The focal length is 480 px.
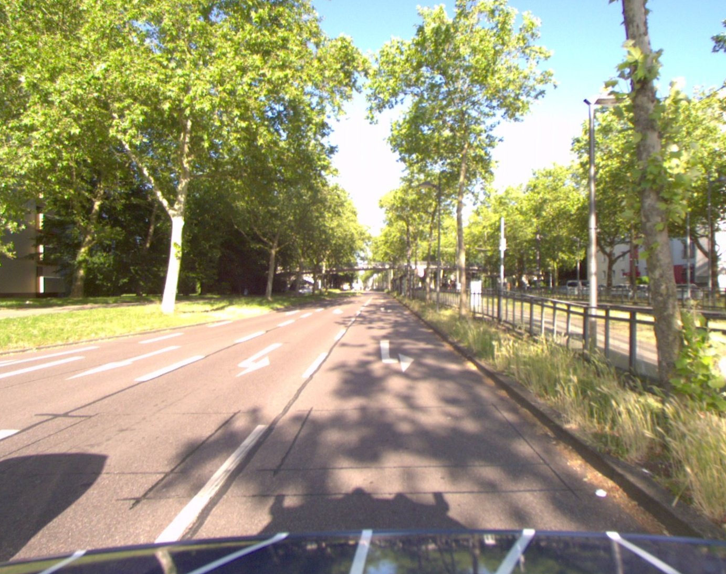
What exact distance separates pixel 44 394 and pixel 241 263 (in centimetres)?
4797

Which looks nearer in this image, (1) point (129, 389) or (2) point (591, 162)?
(2) point (591, 162)

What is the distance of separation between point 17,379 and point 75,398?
9.00 feet

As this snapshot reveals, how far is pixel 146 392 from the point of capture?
26.7 ft

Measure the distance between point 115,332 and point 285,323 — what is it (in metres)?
7.46

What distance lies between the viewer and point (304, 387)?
8.11m

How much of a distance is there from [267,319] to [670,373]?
22.5m

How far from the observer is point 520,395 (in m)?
6.50

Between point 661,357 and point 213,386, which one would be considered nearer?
point 661,357

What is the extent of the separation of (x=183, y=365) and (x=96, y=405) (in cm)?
366

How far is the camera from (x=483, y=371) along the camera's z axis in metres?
8.20

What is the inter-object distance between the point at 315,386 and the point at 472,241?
63.2 meters

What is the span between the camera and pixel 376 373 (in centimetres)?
903

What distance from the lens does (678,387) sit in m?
4.01

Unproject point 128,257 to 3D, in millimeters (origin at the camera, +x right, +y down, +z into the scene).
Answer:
(-18471, -2322, 37660)

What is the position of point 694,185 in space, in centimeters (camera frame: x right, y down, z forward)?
(294, -90, 423)

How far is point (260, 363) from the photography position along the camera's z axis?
35.9ft

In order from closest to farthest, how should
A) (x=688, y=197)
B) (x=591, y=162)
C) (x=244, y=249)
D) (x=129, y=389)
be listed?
(x=688, y=197) → (x=591, y=162) → (x=129, y=389) → (x=244, y=249)

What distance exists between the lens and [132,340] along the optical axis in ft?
53.2

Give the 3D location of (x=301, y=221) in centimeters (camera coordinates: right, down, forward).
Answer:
(-581, -599, 4416)

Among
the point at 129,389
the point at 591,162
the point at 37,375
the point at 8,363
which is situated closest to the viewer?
the point at 591,162

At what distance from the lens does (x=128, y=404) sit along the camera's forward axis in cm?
743

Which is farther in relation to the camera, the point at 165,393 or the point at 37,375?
the point at 37,375
